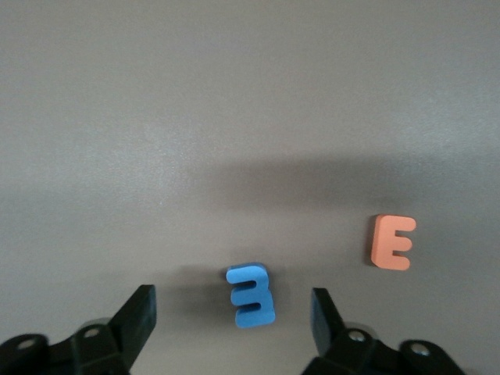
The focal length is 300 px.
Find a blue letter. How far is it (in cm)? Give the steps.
Location: (251, 295)
Opposite edges: (245, 264), (256, 326)
Apparent span = √((256 - 245)² + (326 - 264)²) = 63 px
Real span ≈ 3.8 cm
Distance = focal length × real span / apparent span = 300 × 3.8 / 63 = 18.1 cm
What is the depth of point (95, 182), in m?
0.183
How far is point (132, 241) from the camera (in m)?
0.185
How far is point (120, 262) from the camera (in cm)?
18.6
